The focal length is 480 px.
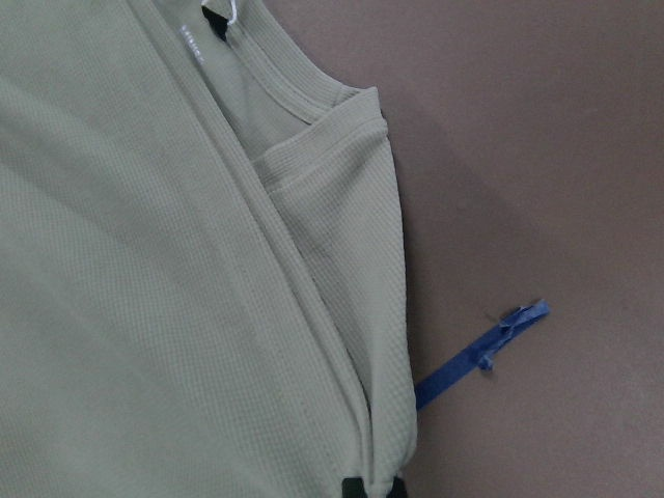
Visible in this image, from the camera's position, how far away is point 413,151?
237 mm

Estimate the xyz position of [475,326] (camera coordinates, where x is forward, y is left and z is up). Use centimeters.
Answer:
(23.0, -6.8, -3.8)

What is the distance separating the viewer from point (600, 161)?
0.743 feet

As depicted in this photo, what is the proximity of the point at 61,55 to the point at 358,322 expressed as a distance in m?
0.216

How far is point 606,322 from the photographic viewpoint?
0.732ft

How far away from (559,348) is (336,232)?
0.387ft

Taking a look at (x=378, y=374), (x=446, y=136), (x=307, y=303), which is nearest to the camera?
(x=378, y=374)

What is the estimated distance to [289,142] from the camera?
24.3cm

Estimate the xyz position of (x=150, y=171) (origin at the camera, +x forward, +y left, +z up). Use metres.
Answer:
(0.241, 0.091, 0.038)

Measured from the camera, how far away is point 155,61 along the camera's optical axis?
0.253m

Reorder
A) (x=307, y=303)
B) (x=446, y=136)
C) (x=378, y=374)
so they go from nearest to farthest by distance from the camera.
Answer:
(x=378, y=374) → (x=307, y=303) → (x=446, y=136)

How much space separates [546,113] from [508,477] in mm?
174

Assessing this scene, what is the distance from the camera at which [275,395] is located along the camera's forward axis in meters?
0.198

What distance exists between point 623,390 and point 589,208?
0.282ft

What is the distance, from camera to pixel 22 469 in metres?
0.232

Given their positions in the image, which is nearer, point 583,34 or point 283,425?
point 283,425

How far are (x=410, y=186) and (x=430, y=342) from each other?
0.253 ft

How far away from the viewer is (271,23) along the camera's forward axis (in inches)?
9.74

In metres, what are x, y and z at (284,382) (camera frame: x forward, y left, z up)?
(0.199, 0.020, -0.056)

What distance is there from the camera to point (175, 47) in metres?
0.253

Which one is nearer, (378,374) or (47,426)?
(378,374)

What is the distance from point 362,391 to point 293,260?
0.069m
